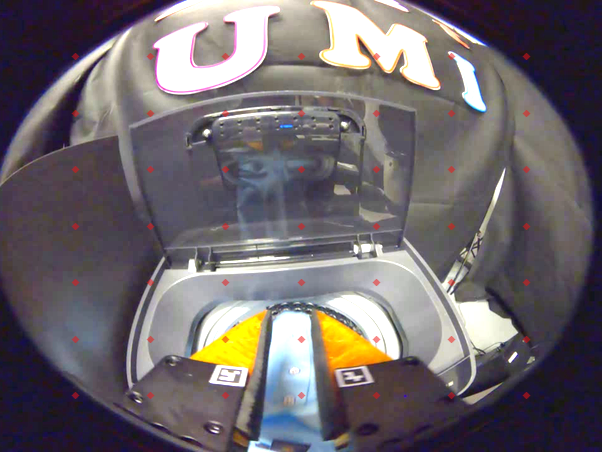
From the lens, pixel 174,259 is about 0.246 meters away.
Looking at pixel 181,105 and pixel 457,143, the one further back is pixel 457,143.
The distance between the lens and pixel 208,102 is 0.163 meters.
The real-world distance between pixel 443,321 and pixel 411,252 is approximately 0.118 meters.
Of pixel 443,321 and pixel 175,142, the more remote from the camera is pixel 175,142.
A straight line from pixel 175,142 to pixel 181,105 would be 0.250 meters long.
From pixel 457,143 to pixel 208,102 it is 0.611 meters.
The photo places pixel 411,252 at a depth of 0.243 meters.
